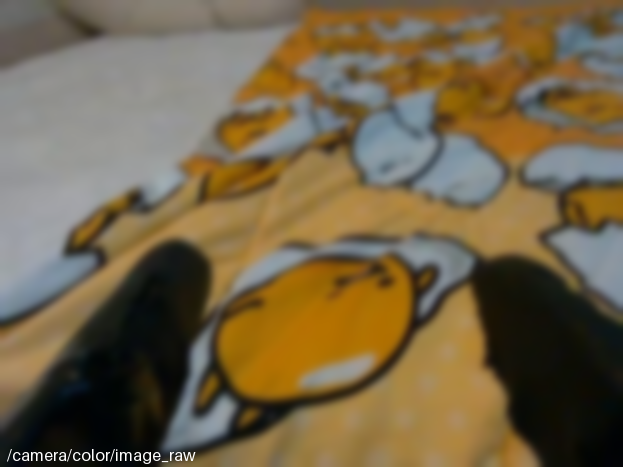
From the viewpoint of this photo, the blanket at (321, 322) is 27.2 cm away.
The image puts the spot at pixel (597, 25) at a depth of 82.1 cm.
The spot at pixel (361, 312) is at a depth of 27.4 cm.
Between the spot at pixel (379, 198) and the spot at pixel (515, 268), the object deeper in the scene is the spot at pixel (379, 198).
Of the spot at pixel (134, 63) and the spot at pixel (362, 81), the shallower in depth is the spot at pixel (362, 81).
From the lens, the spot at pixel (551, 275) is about 8.3 cm away.
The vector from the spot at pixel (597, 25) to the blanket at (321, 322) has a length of 94.6 cm.
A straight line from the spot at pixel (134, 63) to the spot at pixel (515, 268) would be 104.0 cm long.
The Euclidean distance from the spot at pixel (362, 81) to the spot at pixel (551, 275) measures 60.6 cm.
